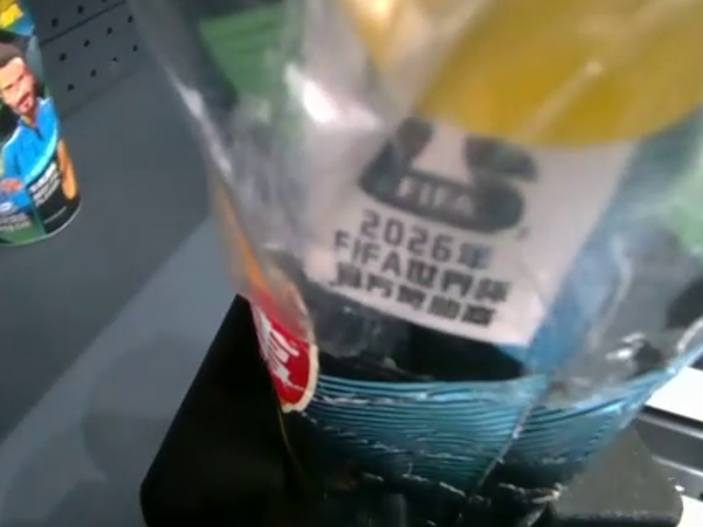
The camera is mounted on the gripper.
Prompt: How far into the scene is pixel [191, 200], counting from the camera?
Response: 363 mm

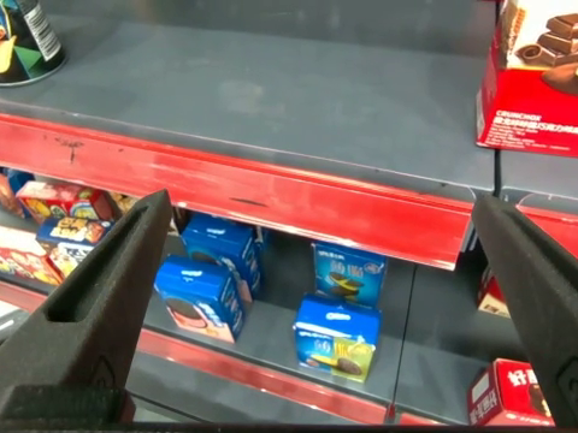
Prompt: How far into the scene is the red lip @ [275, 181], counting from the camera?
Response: 235 mm

